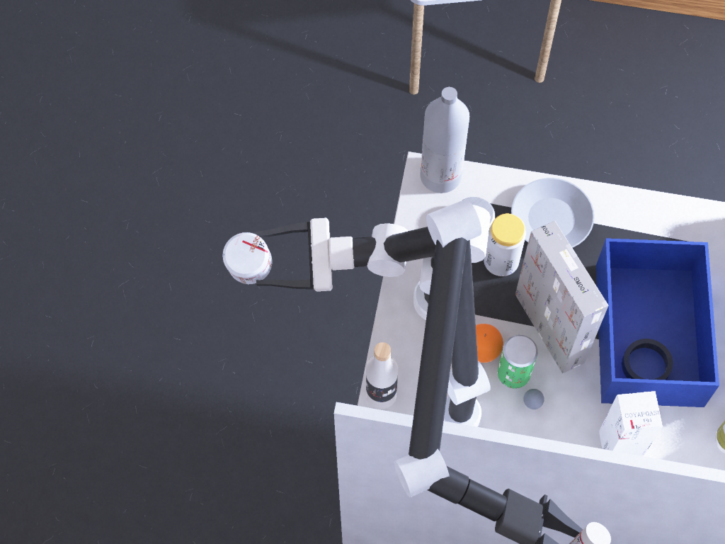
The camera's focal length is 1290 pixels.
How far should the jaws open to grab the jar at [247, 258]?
0.09 metres.
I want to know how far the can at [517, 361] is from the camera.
2.43 metres.
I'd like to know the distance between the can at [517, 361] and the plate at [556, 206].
0.43 metres.
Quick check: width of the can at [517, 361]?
0.06 metres.
